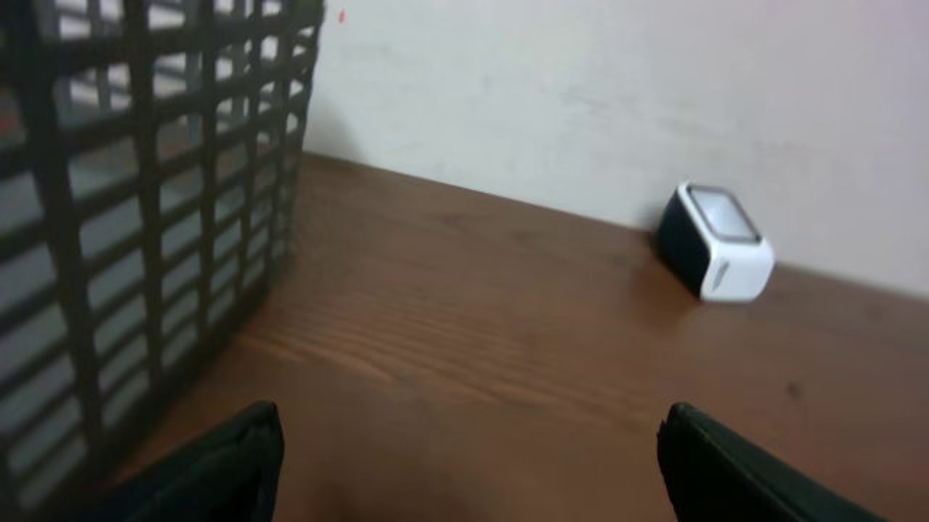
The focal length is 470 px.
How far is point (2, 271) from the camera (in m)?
0.127
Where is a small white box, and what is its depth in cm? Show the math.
Position in the image: (711, 245)
Edges: (671, 199), (758, 293)
Apparent size = sqrt((758 - 671)**2 + (293 - 199)**2) = 128 px
Real size ~ 13.7 cm
Depth = focal length * real size / apparent size = 470 * 13.7 / 128 = 50.3 cm
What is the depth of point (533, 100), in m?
0.555
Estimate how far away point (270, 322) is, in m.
0.340
